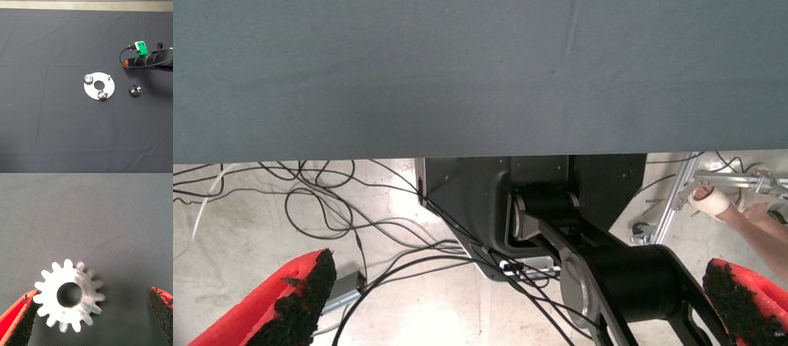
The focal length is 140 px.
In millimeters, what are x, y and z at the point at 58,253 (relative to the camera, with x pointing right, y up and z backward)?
(-22, 5, -107)

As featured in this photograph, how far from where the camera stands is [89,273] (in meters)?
0.086

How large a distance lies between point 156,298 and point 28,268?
0.095 m

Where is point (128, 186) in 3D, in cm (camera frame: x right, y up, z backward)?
(3.5, 6.1, -11.5)

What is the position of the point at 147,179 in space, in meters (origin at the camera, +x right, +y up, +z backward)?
(0.051, 0.067, -0.115)

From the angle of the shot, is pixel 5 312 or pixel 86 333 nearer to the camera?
pixel 5 312

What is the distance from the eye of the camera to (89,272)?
0.088 metres

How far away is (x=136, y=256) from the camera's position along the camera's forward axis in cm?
10.8

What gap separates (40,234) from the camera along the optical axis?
11.0 centimetres

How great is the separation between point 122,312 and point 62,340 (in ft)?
0.155

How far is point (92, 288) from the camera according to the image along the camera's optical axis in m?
0.082

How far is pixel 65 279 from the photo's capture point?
8.0 centimetres

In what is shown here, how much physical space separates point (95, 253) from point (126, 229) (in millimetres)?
31

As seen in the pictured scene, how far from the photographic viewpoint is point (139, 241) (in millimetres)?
109

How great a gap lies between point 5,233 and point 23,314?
0.070 metres

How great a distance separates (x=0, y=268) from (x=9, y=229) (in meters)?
0.033

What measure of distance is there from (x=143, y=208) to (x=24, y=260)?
10.4cm

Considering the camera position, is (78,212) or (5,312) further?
(78,212)

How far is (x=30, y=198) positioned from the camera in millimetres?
114

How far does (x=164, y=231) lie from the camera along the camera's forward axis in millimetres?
110

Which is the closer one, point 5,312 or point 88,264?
point 5,312
